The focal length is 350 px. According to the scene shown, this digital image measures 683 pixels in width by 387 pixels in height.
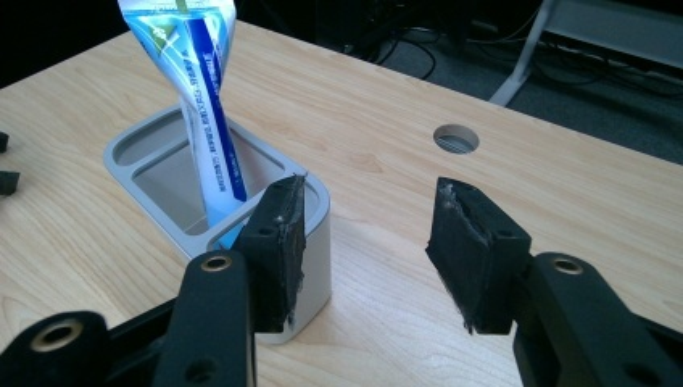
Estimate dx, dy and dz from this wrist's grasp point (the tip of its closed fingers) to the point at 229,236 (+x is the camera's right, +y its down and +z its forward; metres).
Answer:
(-0.068, 0.014, 0.073)

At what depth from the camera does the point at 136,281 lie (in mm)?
284

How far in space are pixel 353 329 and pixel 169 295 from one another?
14.8 cm

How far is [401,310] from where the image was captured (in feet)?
0.867

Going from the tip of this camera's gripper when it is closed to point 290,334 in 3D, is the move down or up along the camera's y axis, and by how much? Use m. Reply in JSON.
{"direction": "down", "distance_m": 0.089}

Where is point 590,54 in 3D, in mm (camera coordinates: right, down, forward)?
(1184, -664, 1638)

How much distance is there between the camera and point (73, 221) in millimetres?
324

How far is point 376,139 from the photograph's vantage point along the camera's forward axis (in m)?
0.388

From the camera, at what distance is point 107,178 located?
1.174 feet

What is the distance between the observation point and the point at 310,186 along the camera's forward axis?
200mm

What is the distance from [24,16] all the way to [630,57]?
2119 millimetres

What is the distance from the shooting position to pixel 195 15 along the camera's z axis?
0.187 m

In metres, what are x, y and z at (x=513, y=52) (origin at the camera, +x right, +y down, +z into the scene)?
(0.848, -0.696, 1.700)

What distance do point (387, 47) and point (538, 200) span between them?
5.194ft

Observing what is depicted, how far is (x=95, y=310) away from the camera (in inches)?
10.63

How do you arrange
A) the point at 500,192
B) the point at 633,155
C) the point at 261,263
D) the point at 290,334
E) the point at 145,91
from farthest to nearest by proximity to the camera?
the point at 145,91, the point at 633,155, the point at 500,192, the point at 290,334, the point at 261,263

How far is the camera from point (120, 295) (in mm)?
277

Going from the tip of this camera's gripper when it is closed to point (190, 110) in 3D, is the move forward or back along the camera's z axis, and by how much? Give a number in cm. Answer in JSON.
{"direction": "forward", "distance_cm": 8.2}

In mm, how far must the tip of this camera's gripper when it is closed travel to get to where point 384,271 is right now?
183

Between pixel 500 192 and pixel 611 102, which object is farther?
pixel 611 102

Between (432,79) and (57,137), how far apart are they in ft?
4.750

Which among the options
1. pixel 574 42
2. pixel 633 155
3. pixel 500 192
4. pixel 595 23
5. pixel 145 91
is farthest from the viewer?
pixel 574 42

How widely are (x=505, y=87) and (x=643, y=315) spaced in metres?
1.405

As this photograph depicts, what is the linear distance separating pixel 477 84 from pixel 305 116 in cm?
134.7

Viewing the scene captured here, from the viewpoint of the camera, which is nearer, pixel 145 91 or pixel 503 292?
pixel 503 292

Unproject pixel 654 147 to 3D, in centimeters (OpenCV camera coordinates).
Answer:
(116.8, -17.5, 128.7)

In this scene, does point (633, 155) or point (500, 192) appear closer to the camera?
point (500, 192)
